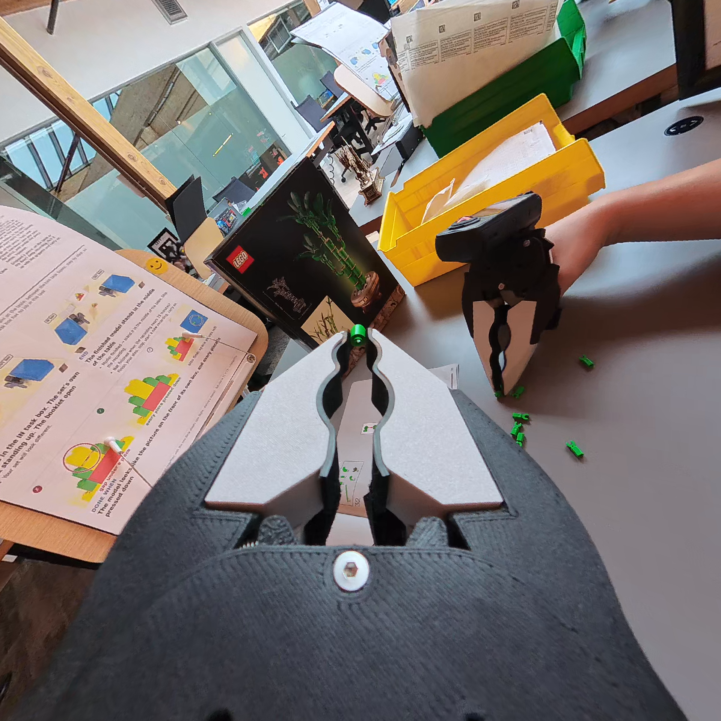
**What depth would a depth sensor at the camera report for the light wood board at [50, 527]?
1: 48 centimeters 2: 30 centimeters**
2

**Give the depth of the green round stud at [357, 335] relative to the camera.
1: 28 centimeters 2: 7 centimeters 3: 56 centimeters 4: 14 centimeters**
4

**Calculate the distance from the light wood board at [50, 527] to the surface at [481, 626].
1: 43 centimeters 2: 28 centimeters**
1

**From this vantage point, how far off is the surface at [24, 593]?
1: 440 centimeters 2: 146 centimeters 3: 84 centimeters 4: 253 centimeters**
4

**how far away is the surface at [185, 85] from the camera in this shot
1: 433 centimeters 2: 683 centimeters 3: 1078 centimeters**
1

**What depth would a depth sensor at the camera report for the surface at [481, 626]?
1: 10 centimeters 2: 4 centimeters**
2

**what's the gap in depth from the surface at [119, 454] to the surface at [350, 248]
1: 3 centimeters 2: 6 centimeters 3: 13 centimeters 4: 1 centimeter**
3

